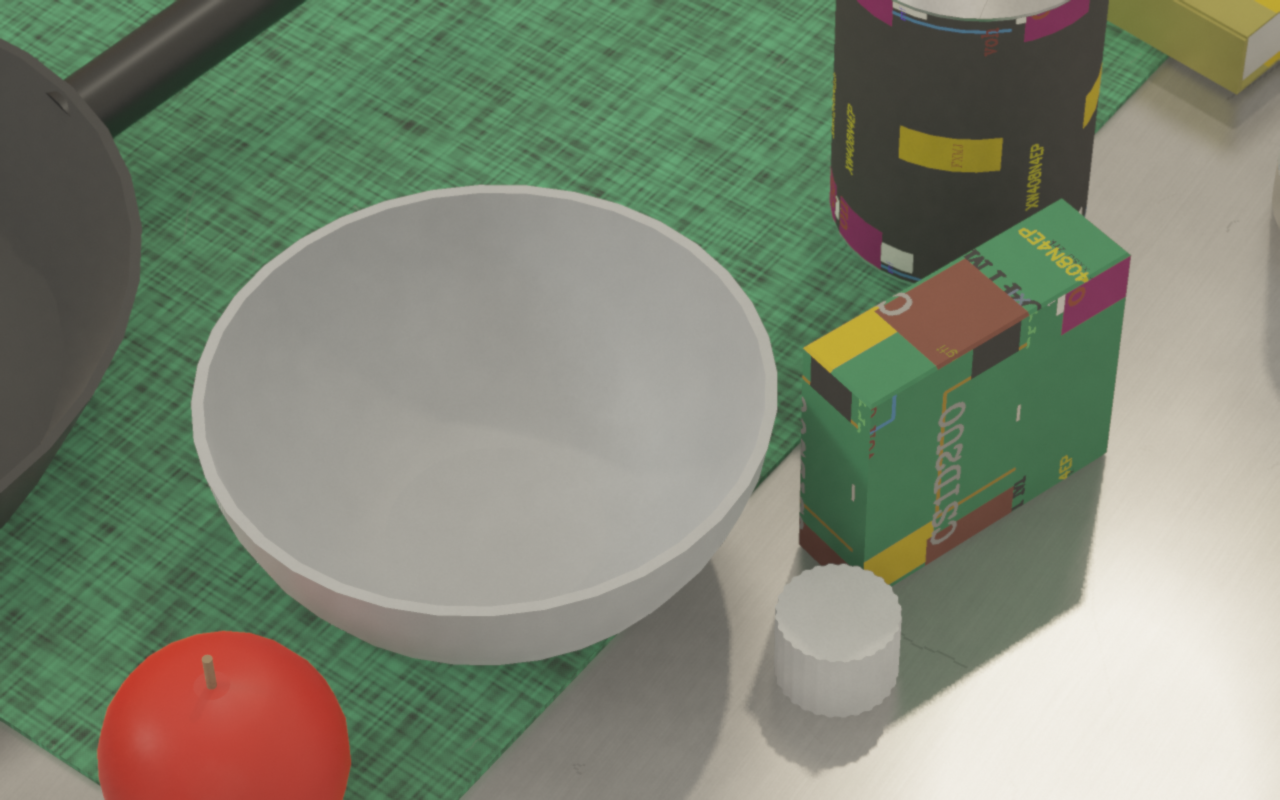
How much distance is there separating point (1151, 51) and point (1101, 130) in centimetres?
3.7

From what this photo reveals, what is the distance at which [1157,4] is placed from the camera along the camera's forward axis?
1.029m

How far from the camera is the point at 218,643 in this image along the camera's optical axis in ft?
2.702

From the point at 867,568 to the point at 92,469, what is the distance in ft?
0.703

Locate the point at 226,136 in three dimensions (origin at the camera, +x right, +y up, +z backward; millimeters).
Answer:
(-123, 79, -1022)

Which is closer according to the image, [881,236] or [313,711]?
[313,711]

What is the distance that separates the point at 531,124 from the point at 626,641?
198 millimetres

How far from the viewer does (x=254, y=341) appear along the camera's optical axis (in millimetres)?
900

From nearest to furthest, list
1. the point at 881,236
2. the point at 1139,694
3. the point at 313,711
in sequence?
the point at 313,711
the point at 1139,694
the point at 881,236

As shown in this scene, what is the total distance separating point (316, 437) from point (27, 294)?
0.112 meters

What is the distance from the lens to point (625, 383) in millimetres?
927

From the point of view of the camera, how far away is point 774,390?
867mm

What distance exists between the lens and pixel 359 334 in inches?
36.43

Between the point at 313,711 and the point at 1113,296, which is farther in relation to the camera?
the point at 1113,296

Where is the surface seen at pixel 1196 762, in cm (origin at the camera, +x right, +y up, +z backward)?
(14.0, -9.1, -86.2)

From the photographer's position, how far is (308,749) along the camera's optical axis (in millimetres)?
812

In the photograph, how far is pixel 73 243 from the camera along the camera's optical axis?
965 millimetres

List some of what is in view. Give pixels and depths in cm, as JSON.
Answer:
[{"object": "cap", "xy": [837, 640], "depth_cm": 86.2}]
